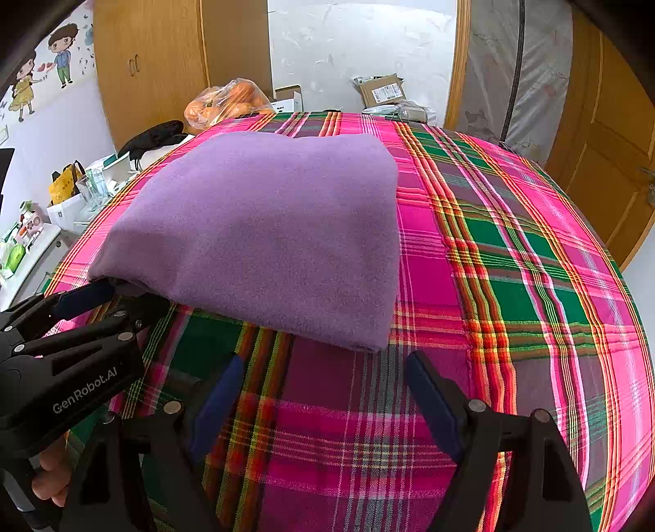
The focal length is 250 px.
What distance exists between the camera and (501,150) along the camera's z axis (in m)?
0.374

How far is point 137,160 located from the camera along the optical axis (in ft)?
1.734

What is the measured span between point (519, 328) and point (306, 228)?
15.1 cm

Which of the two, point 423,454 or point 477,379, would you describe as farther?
point 477,379

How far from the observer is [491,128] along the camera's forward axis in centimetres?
107.4

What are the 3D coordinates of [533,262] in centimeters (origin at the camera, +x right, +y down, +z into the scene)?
(18.7, -2.3, 16.7)

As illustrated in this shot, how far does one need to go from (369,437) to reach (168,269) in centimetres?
13.2

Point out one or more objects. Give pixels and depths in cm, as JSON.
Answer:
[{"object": "cardboard box", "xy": [383, 91], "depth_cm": 86.4}, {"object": "folded purple garment", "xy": [266, 229], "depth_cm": 13.1}]

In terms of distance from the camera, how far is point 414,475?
0.084 m

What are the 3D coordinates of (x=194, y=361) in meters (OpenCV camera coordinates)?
(-0.071, 0.041, 0.120)

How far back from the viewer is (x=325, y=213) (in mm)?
141

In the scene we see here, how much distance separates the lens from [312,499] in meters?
0.079

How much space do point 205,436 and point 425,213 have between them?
0.217 m

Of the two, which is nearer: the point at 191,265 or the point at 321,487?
the point at 321,487

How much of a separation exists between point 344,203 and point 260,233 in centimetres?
5.3

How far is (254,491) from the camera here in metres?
0.081

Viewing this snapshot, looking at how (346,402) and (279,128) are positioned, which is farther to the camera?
(279,128)

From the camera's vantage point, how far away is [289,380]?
0.116 meters
